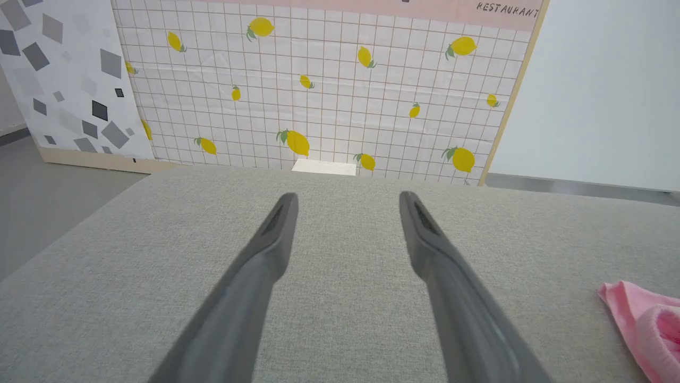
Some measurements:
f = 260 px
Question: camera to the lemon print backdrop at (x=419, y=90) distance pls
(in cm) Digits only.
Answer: 79.8

